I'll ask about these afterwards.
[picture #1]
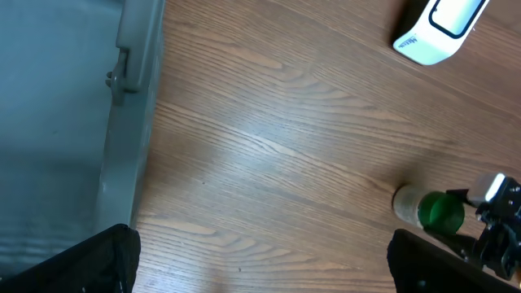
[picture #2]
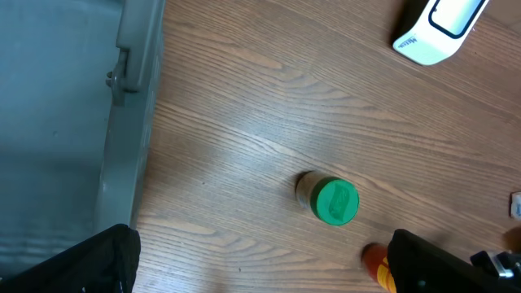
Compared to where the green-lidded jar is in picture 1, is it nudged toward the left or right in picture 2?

left

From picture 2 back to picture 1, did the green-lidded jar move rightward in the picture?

yes

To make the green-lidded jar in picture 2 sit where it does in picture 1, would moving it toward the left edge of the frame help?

no

